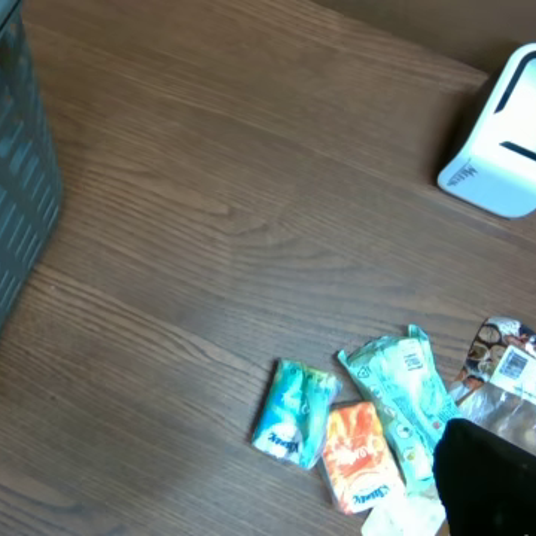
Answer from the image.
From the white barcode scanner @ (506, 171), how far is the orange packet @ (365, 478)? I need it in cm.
28.3 centimetres

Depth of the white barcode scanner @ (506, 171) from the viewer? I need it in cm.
41.1 centimetres

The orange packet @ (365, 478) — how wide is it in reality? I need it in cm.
5.3 centimetres

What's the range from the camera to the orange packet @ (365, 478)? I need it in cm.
37.3 centimetres

